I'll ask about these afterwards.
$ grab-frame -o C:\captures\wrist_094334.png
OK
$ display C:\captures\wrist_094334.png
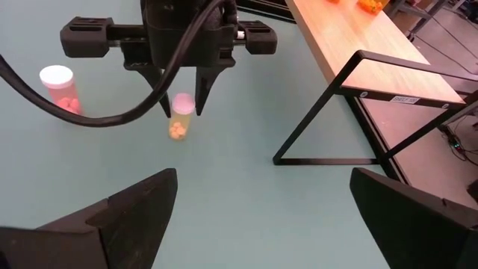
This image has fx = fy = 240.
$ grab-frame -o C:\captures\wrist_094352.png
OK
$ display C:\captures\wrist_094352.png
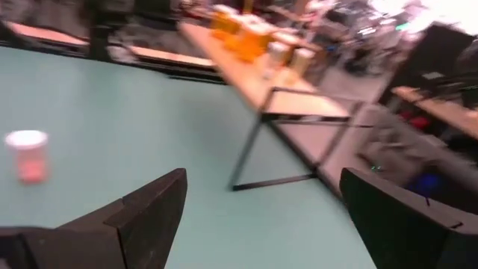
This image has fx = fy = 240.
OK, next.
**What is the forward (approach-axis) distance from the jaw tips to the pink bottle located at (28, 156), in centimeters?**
13.5 centimeters

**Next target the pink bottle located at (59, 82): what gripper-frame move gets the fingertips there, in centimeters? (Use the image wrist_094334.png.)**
left by 18.3 centimeters; up by 2.3 centimeters; forward by 13.3 centimeters

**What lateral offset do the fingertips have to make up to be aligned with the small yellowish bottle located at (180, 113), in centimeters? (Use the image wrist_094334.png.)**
left by 7.8 centimeters

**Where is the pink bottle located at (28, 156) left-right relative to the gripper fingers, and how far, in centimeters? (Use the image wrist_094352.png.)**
left by 23.9 centimeters

